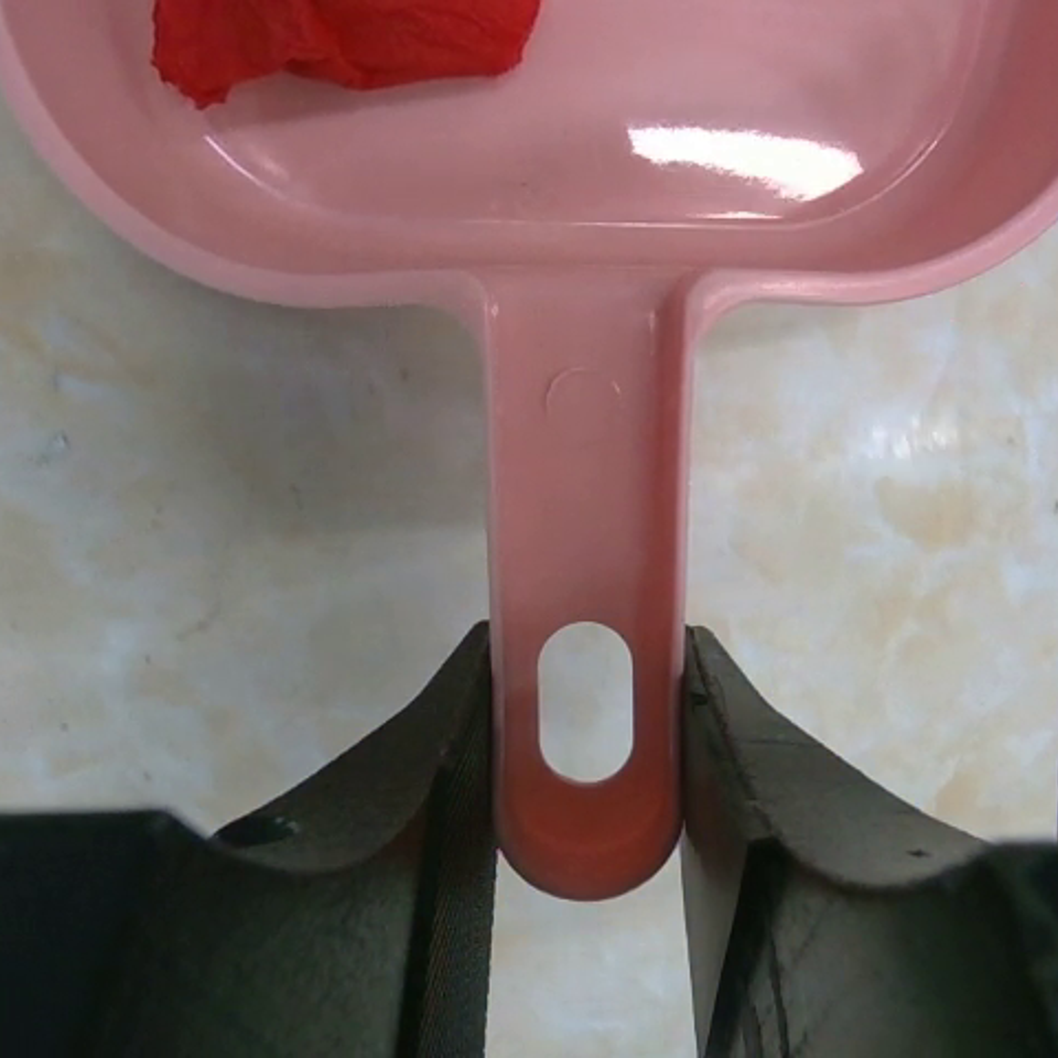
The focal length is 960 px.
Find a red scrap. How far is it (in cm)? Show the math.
Pixel: (349, 42)
Endpoints: (153, 54), (521, 54)
Span in the image = 521 - 153 = 368 px
Real span ≈ 5.0 cm
Distance = focal length × real span / span in the image = 960 × 5.0 / 368 = 13.0 cm
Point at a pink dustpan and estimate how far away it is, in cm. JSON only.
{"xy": [726, 153], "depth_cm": 14.3}
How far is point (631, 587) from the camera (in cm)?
12.8
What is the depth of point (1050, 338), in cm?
17.1
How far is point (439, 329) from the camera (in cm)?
15.5
